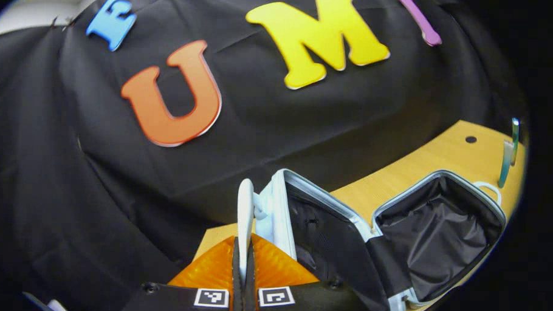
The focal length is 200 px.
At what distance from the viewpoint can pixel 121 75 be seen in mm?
407

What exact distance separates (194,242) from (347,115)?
2.258 feet

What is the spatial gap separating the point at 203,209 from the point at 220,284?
551 mm

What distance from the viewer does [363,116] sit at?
0.49 metres

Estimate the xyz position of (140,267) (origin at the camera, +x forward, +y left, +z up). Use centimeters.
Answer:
(39.8, 40.8, -41.8)

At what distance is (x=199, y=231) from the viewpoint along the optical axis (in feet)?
1.92

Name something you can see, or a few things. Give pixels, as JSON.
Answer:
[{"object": "suitcase", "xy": [380, 247]}]

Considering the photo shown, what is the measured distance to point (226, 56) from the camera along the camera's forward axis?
1.413ft

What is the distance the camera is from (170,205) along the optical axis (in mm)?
543

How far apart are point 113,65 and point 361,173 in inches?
35.25

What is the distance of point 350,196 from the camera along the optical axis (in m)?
0.52

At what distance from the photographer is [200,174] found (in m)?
0.52

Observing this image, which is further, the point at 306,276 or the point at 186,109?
the point at 186,109

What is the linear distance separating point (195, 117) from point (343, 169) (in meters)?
0.45

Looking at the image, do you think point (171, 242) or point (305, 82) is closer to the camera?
point (305, 82)

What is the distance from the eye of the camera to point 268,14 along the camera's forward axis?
0.39m

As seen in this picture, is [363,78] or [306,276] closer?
[306,276]

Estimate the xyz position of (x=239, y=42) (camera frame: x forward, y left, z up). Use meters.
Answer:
(0.421, 0.084, 0.338)
